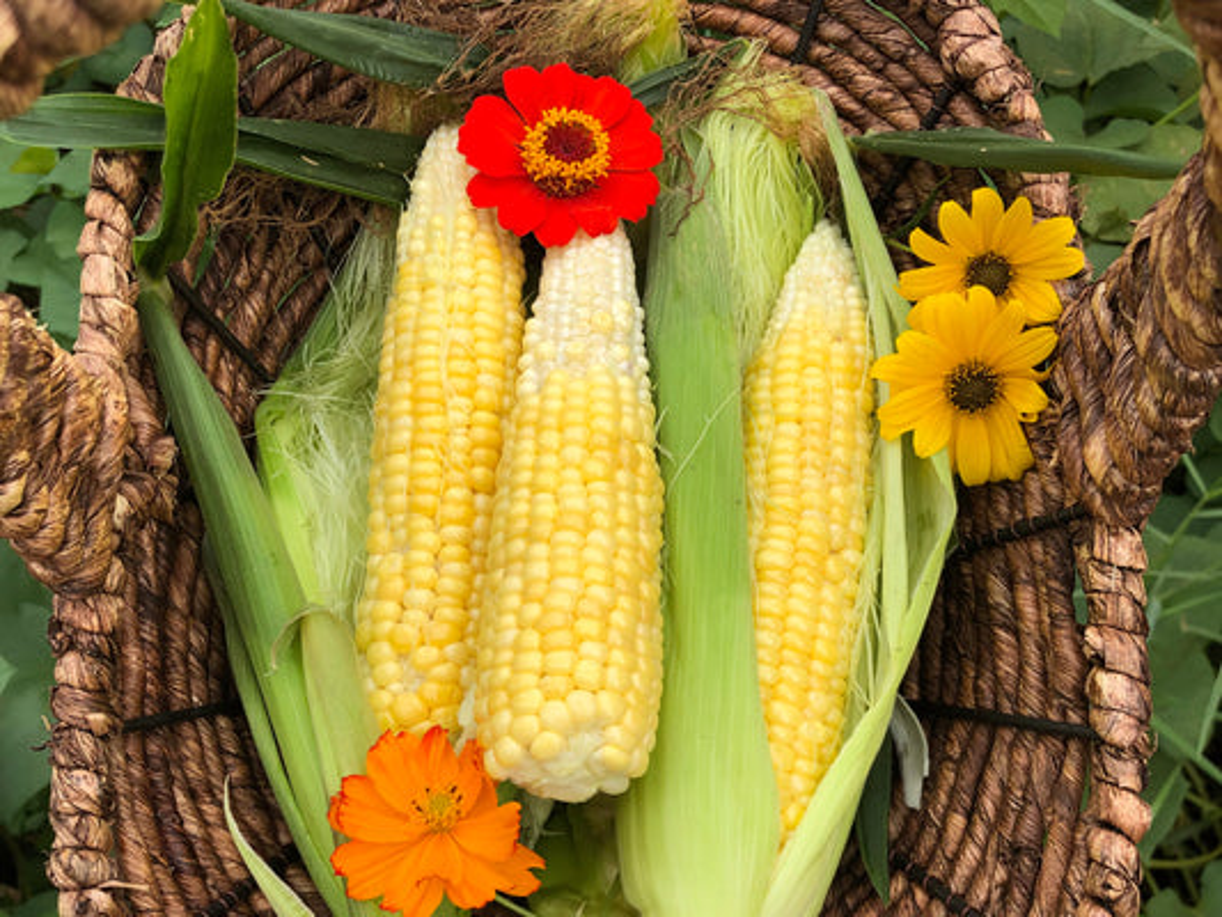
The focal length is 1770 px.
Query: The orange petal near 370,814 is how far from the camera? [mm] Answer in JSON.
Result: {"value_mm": 488}
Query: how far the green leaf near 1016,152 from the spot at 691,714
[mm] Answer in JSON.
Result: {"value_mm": 203}
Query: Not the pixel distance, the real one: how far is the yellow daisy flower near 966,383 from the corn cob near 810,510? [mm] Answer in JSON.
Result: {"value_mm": 65}
